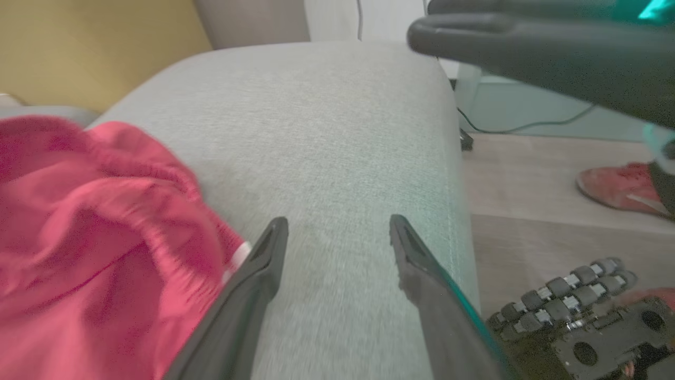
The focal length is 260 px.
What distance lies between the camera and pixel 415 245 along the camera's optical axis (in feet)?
0.279

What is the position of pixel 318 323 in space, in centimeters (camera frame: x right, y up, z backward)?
(-1.1, -7.3, -15.4)

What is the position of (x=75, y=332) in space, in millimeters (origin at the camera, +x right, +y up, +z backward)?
(-119, -60, -110)

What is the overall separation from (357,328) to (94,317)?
0.444 ft

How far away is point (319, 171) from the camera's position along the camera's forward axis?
0.238 metres

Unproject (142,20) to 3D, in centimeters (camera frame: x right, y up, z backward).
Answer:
(-40.6, 37.7, -51.2)

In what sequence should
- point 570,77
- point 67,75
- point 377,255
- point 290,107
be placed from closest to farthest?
1. point 570,77
2. point 377,255
3. point 290,107
4. point 67,75

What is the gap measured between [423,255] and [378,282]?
0.324 feet

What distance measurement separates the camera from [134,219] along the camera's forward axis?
0.117 m

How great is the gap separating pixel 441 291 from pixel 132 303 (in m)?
0.152

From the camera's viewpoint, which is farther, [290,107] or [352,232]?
[290,107]

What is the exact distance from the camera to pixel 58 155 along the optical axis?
137mm

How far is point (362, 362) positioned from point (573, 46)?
0.526 ft

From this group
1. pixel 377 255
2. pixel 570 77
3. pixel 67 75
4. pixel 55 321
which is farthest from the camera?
pixel 67 75

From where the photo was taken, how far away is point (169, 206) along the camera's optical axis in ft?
0.422

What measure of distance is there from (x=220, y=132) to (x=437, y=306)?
293 millimetres

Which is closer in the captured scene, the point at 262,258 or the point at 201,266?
the point at 262,258

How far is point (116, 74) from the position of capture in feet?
1.627

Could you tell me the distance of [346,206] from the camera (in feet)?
0.695

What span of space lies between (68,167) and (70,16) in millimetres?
514

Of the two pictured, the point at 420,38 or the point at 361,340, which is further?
the point at 361,340

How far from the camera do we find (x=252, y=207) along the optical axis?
211mm

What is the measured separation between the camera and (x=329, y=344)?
0.147 meters
